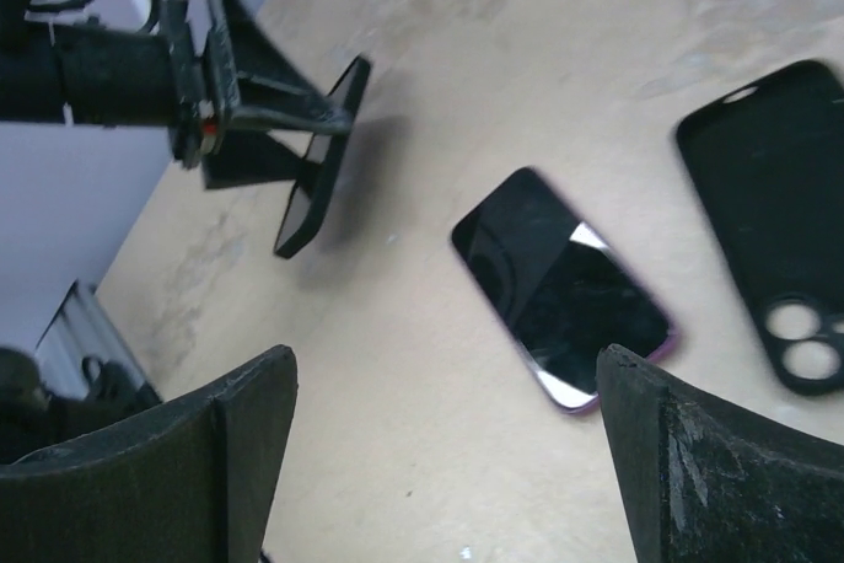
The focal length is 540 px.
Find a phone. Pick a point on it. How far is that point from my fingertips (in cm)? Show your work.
Where the fingertips would meet: at (446, 356), depth ≈ 15.0 cm
Phone: at (574, 307), depth ≈ 27.7 cm
Forward = object depth − fingertip depth = 27.7 − 15.0 = 12.7 cm
Right of the fingertips ≈ 6.5 cm
Down from the fingertips ≈ -1.2 cm
Total distance = √(forward² + right² + down²) = √(12.7² + 6.5² + (-1.2)²) = 14.3 cm
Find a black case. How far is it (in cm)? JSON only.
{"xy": [834, 240], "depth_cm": 22.4}
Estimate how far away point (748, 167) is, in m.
0.254
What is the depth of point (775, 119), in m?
0.254
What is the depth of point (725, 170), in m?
0.260
